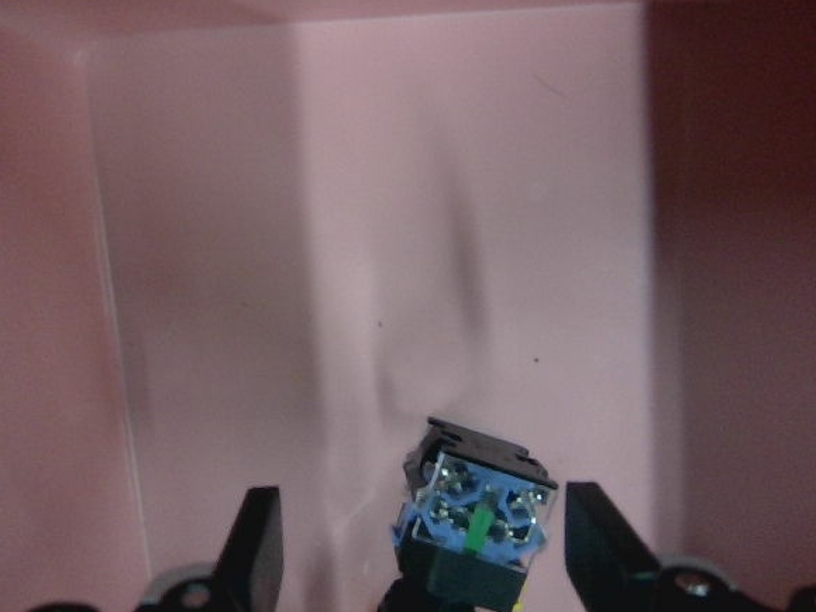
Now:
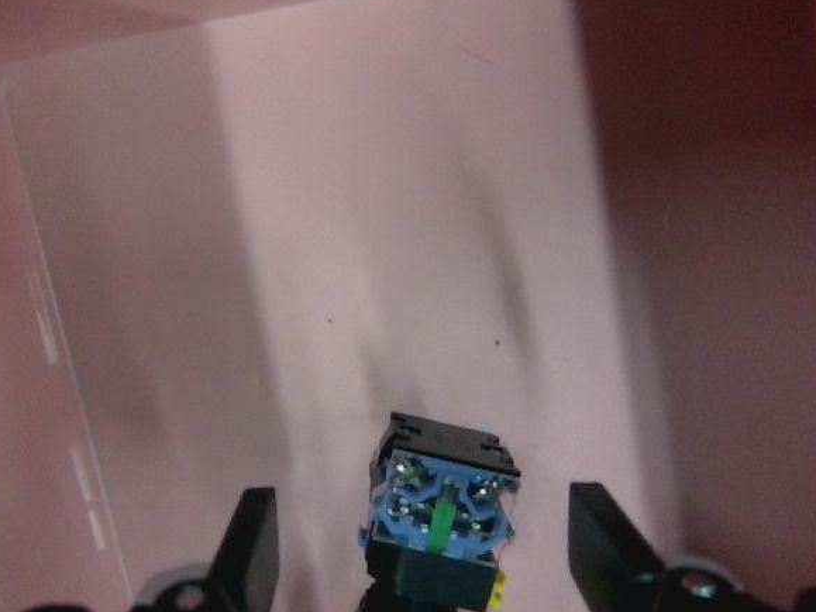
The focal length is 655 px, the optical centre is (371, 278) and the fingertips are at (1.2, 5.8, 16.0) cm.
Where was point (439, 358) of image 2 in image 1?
[479, 370]
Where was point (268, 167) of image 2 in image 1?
[338, 171]
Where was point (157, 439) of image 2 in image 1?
[197, 423]
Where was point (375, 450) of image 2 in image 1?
[413, 452]
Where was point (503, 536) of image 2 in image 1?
[535, 544]
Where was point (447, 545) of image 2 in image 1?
[481, 548]
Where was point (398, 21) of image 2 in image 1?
[479, 45]
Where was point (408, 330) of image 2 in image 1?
[453, 341]
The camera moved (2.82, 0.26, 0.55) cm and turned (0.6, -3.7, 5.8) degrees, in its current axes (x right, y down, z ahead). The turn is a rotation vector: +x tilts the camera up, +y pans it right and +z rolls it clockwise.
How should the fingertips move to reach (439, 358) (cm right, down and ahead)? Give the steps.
Match in image 1: (479, 370)
Lens distortion: small
With the camera's turn undone = (479, 370) rotated by (-0.6, 3.7, -5.8) degrees = (532, 365)
Parallax in x = 532 − 439 = 93 px
Pixels from centre = 532 − 371 = 161 px
Depth = (focal length × move right − pixels from centre × move ahead) ÷ parallax = (655 × 2.82 − 161 × 0.55) ÷ 93 = (1847.1 − 88.55) ÷ 93 = 1758.55 ÷ 93 = 18.9 cm
Right of the camera = (x − centre x) × depth ÷ focal length = (439 − 371) × 18.9 ÷ 655 = 2.0 cm
Down from the camera = (y − centre y) × depth ÷ focal length = (358 − 278) × 18.9 ÷ 655 = 2.3 cm
Offset = (right, down, depth) − fingertips = (2.0, 2.3, 18.9) − (1.2, 5.8, 16.0) = (0.8, -3.5, 2.9) cm
Between the fingers? no
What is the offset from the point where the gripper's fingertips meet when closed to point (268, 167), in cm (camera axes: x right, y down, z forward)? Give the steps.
Match in image 1: (338, 171)
Lens distortion: small
With the camera's turn undone = (338, 171) rotated by (-0.6, 3.7, -5.8) degrees = (370, 180)
Parallax in x = 370 − 268 = 102 px
Pixels from centre = 370 − 371 = -1 px
Depth = (focal length × move right − pixels from centre × move ahead) ÷ parallax = (655 × 2.82 − (-1) × 0.55) ÷ 102 = (1847.1 − (-0.55)) ÷ 102 = 1847.65 ÷ 102 = 18.1 cm
Right of the camera = (x − centre x) × depth ÷ focal length = (268 − 371) × 18.1 ÷ 655 = -2.8 cm
Down from the camera = (y − centre y) × depth ÷ focal length = (167 − 278) × 18.1 ÷ 655 = -3.1 cm
Offset = (right, down, depth) − fingertips = (-2.8, -3.1, 18.1) − (1.2, 5.8, 16.0) = (-4.0, -8.9, 2.1) cm
Between the fingers? no
